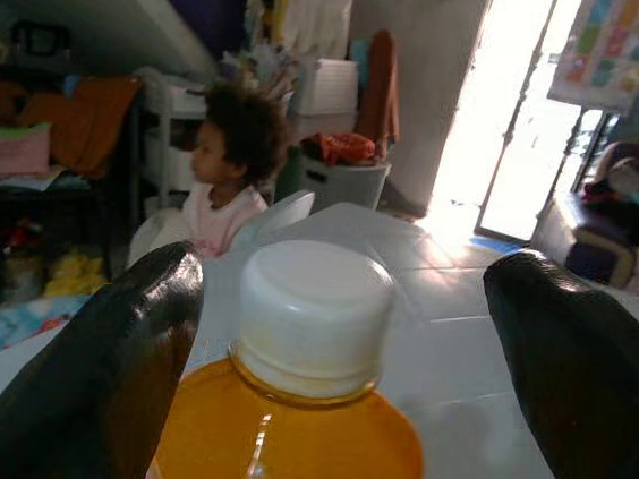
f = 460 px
### Pixel <180, 249> is how far from the camera? Tell me briefly.
About 8.8 centimetres.

### Pixel <633, 349> is how far from the camera? Tell me briefly.
About 6.4 centimetres.

### Pixel <275, 280> is how far from the camera? Tell me briefly.
About 8.5 centimetres.

### Pixel <519, 270> is how far from the camera? Tell me briefly.
About 9.2 centimetres.

### Pixel <297, 296> is how far from the camera? Tell me briefly.
About 8.1 centimetres.

